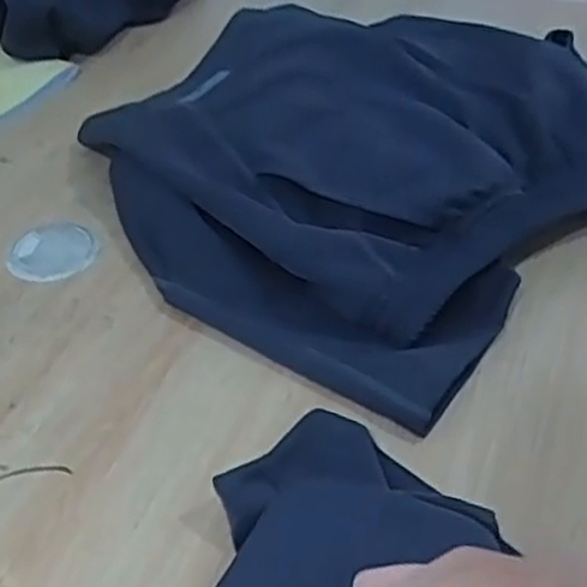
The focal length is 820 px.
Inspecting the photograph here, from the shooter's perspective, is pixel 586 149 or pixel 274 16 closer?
pixel 586 149

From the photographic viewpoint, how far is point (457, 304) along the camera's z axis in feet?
1.718

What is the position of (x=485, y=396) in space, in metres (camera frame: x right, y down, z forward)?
(0.112, 0.060, 0.485)

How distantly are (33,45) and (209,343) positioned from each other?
0.435 meters

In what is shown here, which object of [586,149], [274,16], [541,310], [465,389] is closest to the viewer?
[465,389]

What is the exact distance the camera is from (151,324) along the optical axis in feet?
1.787

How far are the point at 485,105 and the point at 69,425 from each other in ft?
1.215

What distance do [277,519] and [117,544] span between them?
89mm

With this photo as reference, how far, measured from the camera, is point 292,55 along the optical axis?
661mm

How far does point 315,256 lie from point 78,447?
0.619 ft

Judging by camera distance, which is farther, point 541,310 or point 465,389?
point 541,310

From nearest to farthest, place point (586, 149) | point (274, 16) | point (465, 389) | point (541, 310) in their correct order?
1. point (465, 389)
2. point (541, 310)
3. point (586, 149)
4. point (274, 16)

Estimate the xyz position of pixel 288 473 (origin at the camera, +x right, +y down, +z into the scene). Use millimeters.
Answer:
(-3, 90, 412)

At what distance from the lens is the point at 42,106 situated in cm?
74.3

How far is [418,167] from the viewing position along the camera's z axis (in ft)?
1.862

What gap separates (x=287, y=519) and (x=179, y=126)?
13.45 inches

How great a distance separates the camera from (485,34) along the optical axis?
74.9 centimetres

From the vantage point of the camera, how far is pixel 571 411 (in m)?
0.483

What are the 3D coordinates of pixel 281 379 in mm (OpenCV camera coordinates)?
(-8, 53, 504)

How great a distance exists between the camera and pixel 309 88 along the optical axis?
0.626 metres

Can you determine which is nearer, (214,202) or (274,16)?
(214,202)

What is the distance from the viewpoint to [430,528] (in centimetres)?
36.2

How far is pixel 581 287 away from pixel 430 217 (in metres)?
0.118
